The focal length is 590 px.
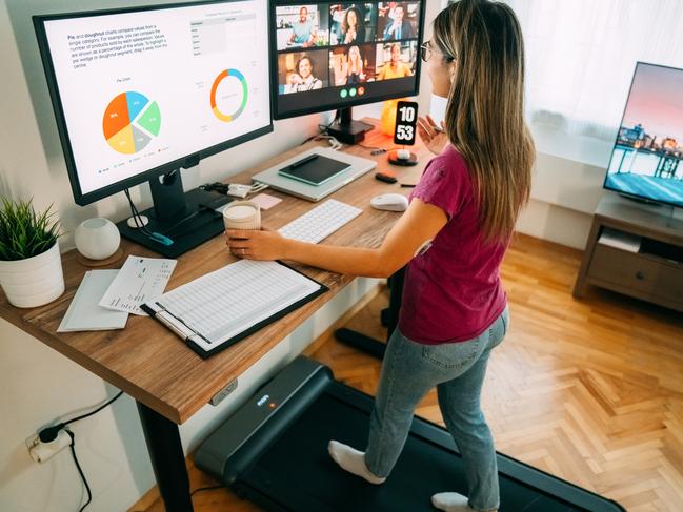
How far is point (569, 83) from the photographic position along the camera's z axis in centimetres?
298

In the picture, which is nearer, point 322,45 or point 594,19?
point 322,45

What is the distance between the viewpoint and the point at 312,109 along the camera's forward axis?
1.98 meters

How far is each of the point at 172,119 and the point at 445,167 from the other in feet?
2.30

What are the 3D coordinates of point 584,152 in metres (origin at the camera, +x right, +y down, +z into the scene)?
(1.27, -0.54, 3.08)

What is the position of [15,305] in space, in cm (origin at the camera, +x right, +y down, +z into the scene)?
(-69, 10, 124)

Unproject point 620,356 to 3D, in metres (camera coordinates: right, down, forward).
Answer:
(1.20, 0.44, 2.54)

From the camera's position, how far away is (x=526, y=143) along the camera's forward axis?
49.4 inches

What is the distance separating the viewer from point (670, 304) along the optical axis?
2686 millimetres

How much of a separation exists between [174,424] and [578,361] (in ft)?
6.18

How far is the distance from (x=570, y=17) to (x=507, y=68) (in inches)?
78.9

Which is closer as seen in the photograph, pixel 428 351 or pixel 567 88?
pixel 428 351

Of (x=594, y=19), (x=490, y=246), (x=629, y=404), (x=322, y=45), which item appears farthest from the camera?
(x=594, y=19)

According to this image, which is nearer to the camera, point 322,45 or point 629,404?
point 322,45

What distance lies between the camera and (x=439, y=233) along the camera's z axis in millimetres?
1323

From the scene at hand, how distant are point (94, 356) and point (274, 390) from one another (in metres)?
1.11

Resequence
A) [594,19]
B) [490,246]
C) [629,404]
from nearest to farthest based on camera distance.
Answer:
[490,246] → [629,404] → [594,19]

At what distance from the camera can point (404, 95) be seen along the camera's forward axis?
2.21 meters

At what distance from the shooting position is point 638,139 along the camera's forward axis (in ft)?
8.66

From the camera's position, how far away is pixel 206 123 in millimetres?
1565

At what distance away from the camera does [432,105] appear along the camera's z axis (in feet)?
10.8

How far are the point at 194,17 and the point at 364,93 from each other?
0.83 meters

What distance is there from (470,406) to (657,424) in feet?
3.51
